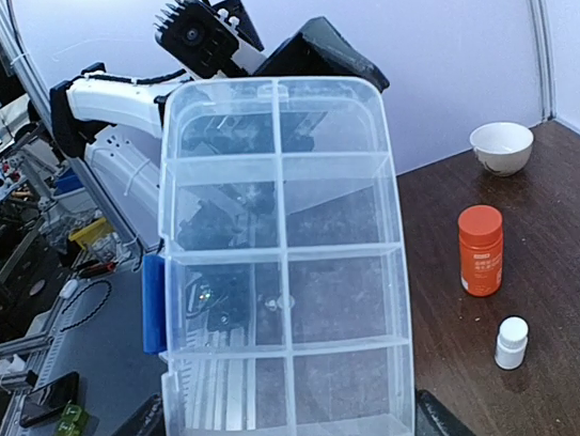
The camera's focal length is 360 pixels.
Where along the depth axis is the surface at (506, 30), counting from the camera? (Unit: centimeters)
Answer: Estimated at 59.2 centimeters.
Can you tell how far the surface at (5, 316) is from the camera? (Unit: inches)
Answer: Close to 99.9 inches.
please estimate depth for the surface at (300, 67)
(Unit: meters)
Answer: Looks like 0.232 meters.
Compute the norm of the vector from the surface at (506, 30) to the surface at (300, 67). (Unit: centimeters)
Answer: Looks like 64.1 centimeters.
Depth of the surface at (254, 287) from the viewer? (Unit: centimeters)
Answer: 8.5 centimeters, roughly.
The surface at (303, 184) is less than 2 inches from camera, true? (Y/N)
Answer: N
